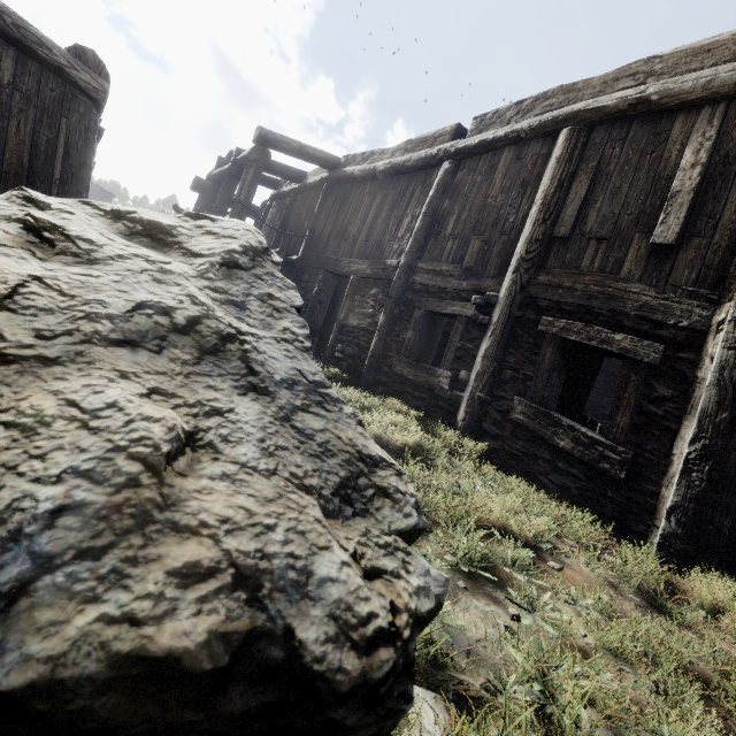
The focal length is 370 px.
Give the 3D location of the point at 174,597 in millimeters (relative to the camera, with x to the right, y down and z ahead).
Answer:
(-292, 346, 554)

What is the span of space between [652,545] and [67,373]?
4421 mm

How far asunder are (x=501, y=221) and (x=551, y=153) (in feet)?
3.62

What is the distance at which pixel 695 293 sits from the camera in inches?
147

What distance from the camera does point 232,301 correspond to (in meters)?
1.41

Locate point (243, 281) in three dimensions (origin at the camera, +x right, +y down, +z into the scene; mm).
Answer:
(-530, -369, 1563)

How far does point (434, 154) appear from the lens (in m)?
7.38

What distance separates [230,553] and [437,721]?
3.53ft

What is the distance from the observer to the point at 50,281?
104 cm

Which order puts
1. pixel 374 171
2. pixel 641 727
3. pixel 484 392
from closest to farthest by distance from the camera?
pixel 641 727
pixel 484 392
pixel 374 171

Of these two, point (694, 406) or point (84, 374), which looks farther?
point (694, 406)

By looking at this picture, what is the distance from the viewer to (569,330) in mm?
4496

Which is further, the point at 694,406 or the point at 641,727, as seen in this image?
the point at 694,406

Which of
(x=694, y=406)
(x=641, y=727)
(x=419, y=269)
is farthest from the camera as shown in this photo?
(x=419, y=269)

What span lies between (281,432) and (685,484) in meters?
4.07

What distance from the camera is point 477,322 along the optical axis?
18.3ft

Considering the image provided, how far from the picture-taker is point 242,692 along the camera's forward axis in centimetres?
59

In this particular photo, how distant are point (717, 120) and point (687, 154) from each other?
39 centimetres

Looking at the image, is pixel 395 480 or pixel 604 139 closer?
pixel 395 480

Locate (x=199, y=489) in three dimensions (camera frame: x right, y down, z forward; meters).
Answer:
(-0.34, 0.24, 0.74)

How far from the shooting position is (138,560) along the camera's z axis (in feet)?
1.87

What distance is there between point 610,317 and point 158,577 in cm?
495

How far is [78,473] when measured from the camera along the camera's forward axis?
0.61 meters
